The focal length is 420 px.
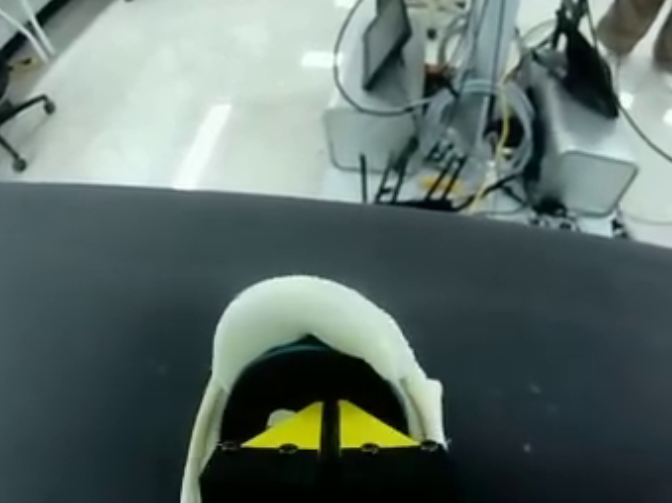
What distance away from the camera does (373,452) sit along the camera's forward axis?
0.271 feet

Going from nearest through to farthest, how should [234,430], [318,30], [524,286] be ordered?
[234,430], [524,286], [318,30]

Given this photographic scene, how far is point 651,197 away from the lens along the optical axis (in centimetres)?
110.7

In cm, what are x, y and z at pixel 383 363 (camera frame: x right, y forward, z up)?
(1.3, 11.3, -3.1)

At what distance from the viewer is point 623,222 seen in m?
0.999

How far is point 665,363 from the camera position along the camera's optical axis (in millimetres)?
181

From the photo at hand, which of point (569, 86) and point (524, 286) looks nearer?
point (524, 286)

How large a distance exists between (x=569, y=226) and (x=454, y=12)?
3.860 feet

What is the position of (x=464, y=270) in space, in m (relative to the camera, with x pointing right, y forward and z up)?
(0.072, 0.225, -0.011)

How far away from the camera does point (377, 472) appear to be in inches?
3.03

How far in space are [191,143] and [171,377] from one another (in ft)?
4.315

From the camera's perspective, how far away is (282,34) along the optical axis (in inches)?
66.13

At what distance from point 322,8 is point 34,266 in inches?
76.17

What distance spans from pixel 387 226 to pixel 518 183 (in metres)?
0.894

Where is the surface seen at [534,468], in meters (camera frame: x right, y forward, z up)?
(0.096, 0.167, -0.105)

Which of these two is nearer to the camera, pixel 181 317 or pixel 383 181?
pixel 181 317

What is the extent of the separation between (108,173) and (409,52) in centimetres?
111.1

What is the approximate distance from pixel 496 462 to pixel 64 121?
204.1cm

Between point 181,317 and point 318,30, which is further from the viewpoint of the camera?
point 318,30

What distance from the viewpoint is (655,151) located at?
1201 millimetres

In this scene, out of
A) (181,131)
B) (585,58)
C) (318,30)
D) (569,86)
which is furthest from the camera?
(318,30)

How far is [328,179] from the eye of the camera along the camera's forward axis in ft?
3.604

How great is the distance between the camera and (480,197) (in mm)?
968
